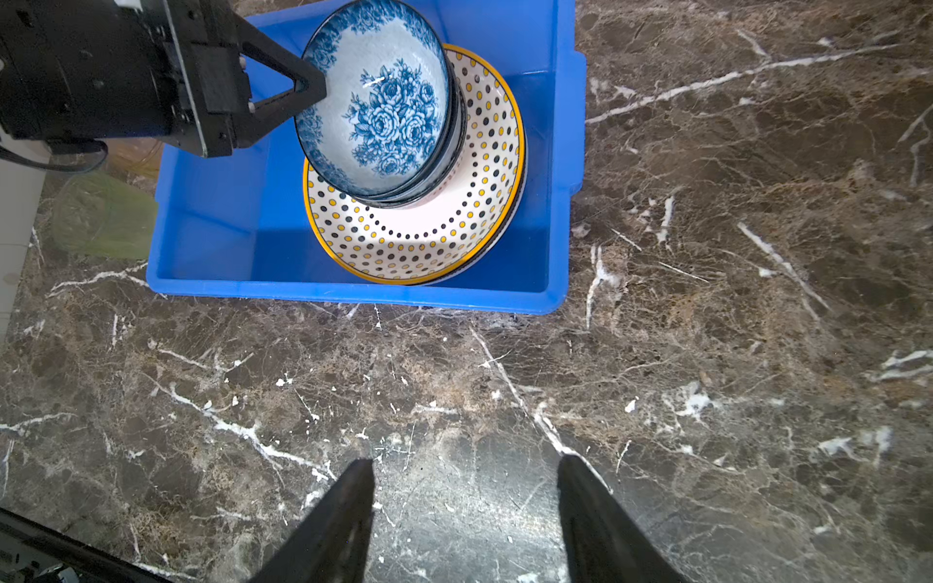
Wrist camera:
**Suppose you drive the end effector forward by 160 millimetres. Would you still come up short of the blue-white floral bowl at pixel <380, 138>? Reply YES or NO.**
YES.

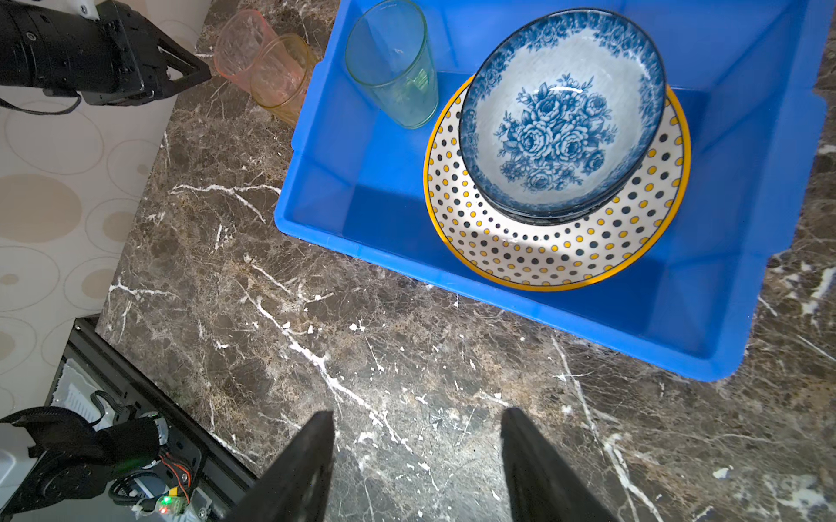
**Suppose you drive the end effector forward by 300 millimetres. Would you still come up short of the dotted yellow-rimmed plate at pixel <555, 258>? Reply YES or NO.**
NO.

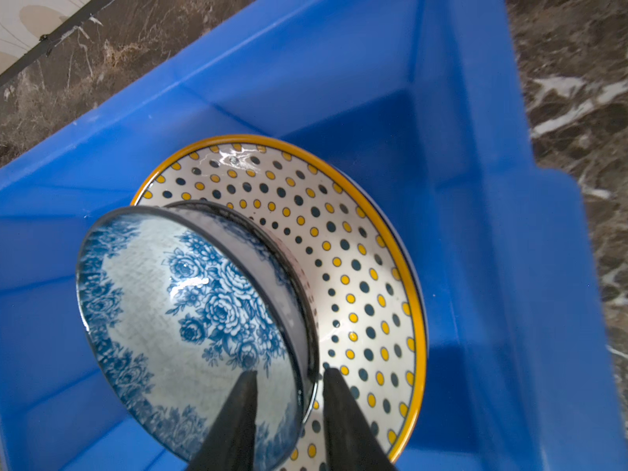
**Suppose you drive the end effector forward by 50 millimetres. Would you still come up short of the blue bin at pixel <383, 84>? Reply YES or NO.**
YES.

